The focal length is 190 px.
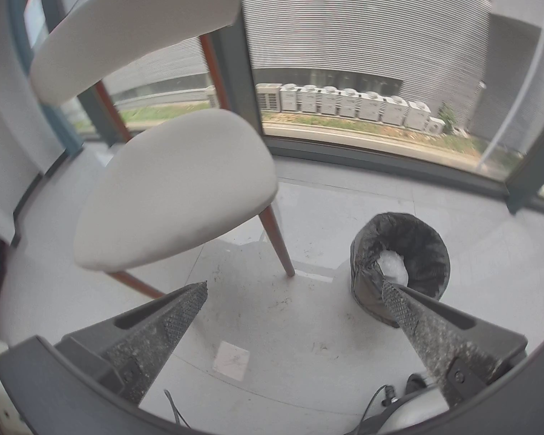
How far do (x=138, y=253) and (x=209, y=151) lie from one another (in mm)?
192

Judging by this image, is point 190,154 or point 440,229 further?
point 440,229

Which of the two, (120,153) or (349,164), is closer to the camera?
(120,153)

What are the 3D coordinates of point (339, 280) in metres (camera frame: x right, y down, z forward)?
(0.215, 0.210, 0.574)

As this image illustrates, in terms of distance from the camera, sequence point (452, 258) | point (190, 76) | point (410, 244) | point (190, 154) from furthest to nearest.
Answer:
point (190, 76) → point (452, 258) → point (410, 244) → point (190, 154)

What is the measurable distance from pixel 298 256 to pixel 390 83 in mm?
730

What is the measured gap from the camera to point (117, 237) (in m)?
0.232

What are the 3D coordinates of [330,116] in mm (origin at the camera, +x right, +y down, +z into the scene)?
(251, -440, 714)

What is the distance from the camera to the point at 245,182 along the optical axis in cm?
25.5

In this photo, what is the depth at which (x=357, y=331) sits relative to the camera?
1.592 ft

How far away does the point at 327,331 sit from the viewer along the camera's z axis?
1.651 ft

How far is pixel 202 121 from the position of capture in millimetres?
368

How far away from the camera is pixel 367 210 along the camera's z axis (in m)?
0.686

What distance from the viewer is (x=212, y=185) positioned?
25.7cm

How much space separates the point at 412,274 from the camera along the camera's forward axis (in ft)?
1.361

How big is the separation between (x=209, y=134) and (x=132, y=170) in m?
0.169

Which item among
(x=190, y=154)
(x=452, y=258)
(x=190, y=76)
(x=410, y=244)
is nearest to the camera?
(x=190, y=154)

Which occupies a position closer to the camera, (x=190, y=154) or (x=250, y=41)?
(x=190, y=154)

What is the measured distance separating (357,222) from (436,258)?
344mm

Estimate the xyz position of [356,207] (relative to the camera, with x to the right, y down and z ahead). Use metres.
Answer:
(0.337, -0.037, 0.702)

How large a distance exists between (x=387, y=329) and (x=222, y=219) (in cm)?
58.1

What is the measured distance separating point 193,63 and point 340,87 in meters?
0.681

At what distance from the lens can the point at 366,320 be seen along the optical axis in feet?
1.625
